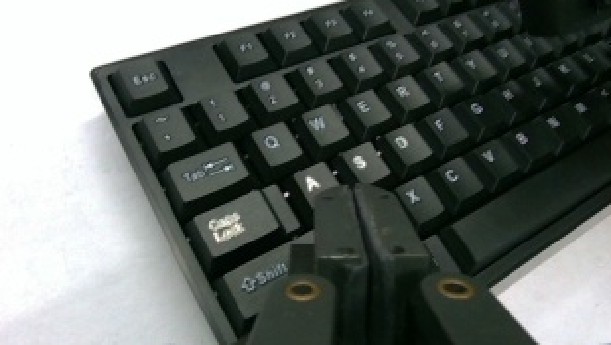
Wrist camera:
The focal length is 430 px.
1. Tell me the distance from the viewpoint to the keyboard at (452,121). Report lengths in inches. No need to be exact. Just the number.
6
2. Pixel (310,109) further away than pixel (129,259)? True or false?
True
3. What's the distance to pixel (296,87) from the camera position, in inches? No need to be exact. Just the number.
6
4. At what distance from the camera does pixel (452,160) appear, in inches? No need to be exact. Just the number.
6
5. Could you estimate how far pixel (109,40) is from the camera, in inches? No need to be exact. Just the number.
7
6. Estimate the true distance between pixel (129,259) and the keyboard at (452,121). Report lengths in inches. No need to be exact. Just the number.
5
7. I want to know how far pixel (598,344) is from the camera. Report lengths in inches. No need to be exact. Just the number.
6
